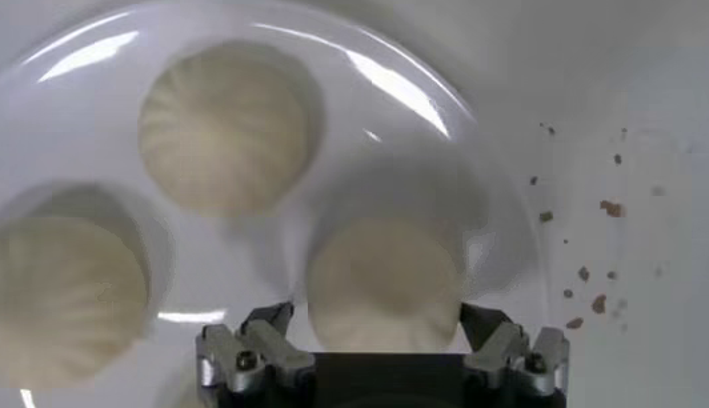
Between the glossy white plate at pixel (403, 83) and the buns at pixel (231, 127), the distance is 0.089 meters.
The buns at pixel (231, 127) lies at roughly 0.209 meters from the camera.
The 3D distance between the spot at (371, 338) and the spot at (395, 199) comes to 0.074 meters.
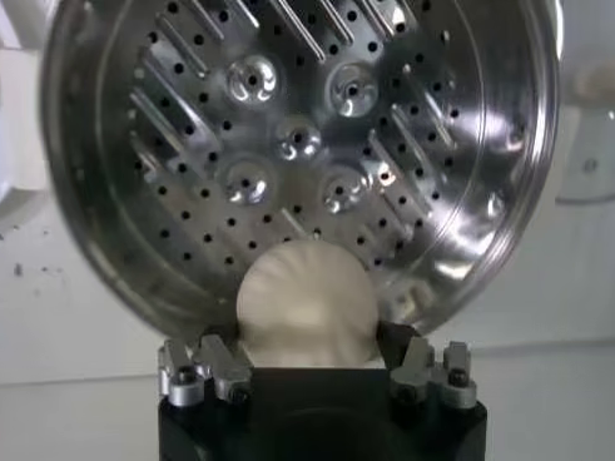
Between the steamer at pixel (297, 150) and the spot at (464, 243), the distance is 0.137 meters.
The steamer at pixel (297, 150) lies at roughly 0.303 meters from the camera.
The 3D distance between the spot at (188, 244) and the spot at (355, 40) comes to 0.191 meters.
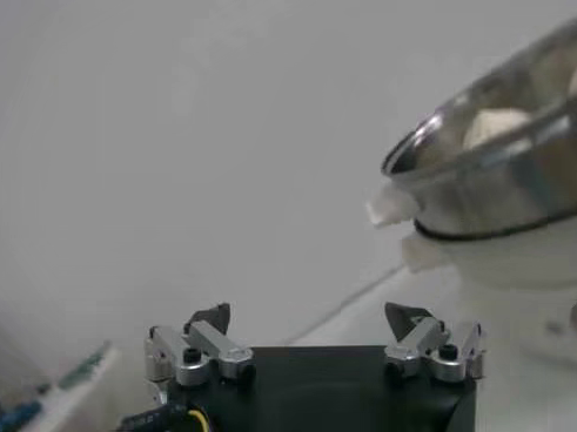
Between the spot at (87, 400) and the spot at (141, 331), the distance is 0.193 meters.
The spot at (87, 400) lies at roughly 0.761 meters from the camera.
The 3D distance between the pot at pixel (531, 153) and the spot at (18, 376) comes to 0.928 meters.
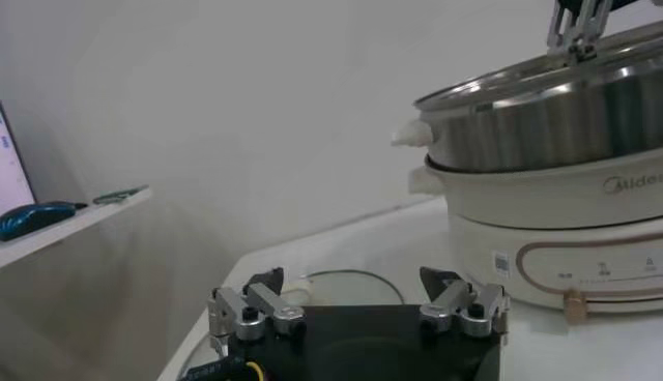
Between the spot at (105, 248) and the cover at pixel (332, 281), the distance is 0.610 meters.
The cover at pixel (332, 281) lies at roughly 0.519 meters from the camera.
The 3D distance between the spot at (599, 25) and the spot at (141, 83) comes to 0.746 meters.
